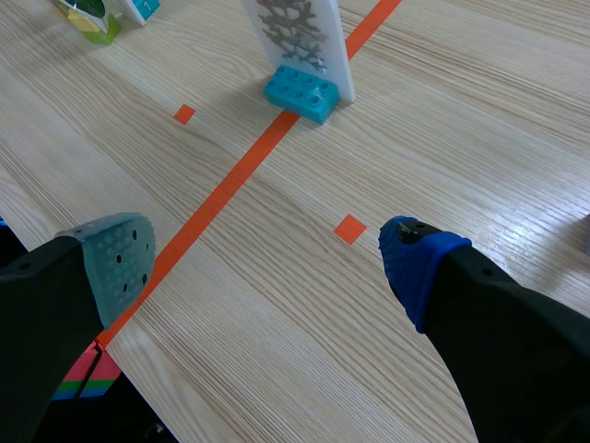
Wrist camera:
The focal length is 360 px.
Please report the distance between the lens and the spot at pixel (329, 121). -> Approximately 13.2 inches.
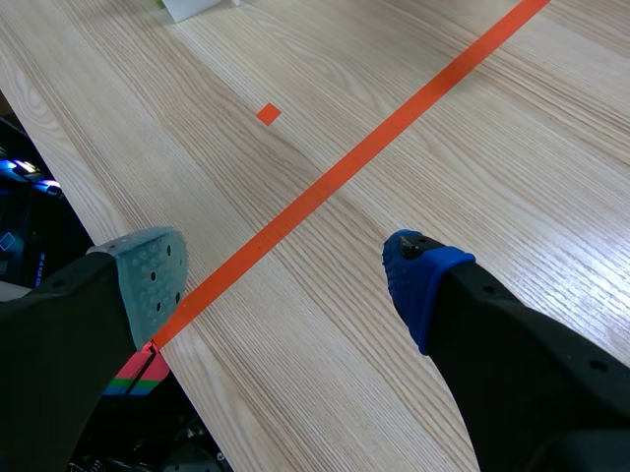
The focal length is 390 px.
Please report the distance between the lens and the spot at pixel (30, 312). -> Approximately 2.8 inches.
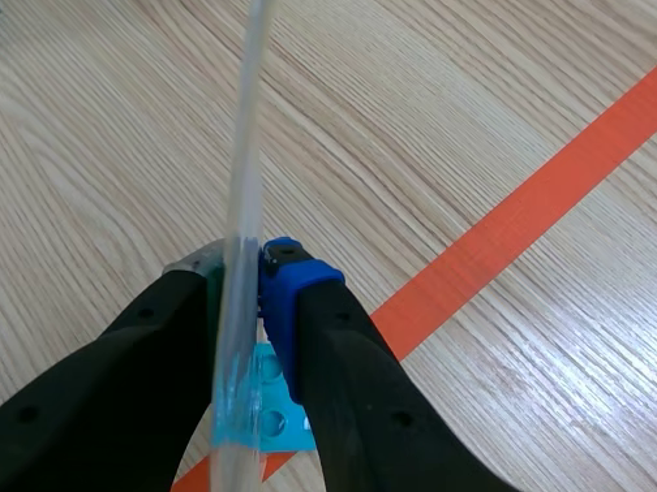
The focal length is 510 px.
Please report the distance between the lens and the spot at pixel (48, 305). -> Approximately 8.2 inches.
